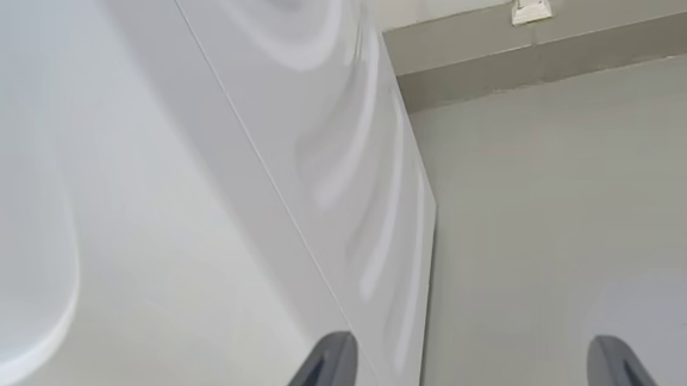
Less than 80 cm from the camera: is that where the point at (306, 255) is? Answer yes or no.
Yes
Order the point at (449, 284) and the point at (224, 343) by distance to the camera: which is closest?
The point at (224, 343)
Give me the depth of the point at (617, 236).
58.8 cm
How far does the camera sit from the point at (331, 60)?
47.0 cm
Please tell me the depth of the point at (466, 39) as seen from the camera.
95.4 cm
